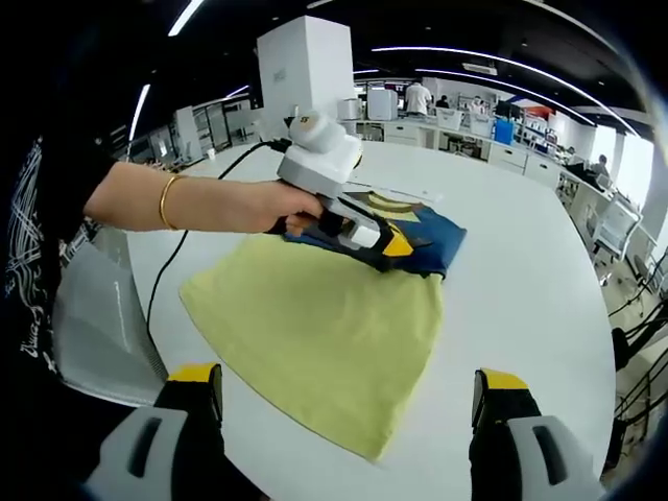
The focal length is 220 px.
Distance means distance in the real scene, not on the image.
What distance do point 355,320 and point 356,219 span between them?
0.112 meters

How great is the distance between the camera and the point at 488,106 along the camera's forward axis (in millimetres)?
3608

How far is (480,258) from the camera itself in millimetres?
307

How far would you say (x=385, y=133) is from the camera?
205.6cm

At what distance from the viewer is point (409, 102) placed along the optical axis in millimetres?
3176

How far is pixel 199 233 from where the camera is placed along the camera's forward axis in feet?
1.411

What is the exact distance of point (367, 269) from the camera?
0.304 meters

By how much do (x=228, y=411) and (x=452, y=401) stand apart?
0.220 m

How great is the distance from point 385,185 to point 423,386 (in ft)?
1.587

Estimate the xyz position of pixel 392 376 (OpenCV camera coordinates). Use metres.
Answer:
(0.047, 0.106, 0.191)

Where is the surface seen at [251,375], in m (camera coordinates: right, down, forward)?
(-0.099, 0.114, 0.196)

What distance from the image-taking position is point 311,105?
2.202 metres

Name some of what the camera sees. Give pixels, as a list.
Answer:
- white worktop [542,313]

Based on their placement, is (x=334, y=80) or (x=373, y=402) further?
(x=334, y=80)

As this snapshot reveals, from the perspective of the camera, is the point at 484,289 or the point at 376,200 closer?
the point at 484,289

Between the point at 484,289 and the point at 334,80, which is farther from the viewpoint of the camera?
the point at 334,80

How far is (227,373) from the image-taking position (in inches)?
7.71

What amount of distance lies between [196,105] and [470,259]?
705.5 centimetres
